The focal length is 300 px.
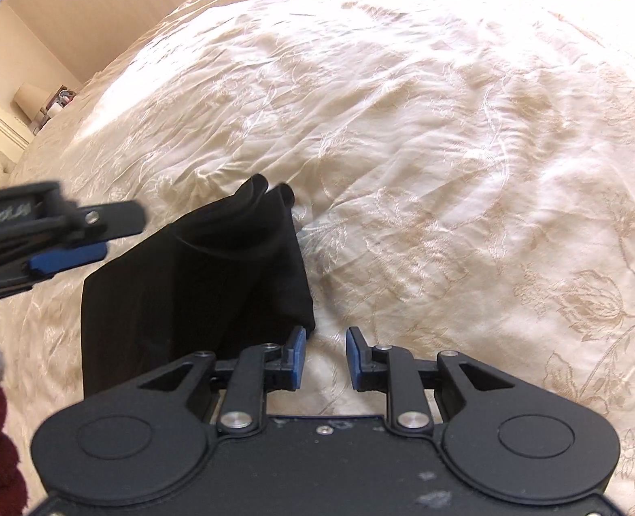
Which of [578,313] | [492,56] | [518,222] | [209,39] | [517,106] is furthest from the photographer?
[209,39]

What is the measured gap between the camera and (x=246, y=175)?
0.302 meters

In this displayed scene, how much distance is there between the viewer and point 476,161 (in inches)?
8.50

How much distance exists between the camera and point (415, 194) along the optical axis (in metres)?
0.224

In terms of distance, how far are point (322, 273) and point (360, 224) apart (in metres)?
0.048

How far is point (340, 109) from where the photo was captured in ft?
0.946

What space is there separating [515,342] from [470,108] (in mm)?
218

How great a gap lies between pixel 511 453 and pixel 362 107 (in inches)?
12.09

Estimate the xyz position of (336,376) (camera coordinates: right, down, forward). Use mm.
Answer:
(13, 83, 200)

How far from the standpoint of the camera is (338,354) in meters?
0.205

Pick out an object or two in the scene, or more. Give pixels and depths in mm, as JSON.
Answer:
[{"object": "bed", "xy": [440, 156], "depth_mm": 227}]

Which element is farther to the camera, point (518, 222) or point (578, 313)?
point (518, 222)

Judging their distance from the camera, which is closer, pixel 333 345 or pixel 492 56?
pixel 333 345

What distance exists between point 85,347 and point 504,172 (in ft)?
1.567

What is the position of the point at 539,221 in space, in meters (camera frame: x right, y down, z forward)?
(0.166, -0.028, 0.180)

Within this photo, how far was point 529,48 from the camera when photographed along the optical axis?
0.809 ft

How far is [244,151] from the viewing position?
1.027ft

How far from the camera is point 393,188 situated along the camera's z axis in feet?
0.764
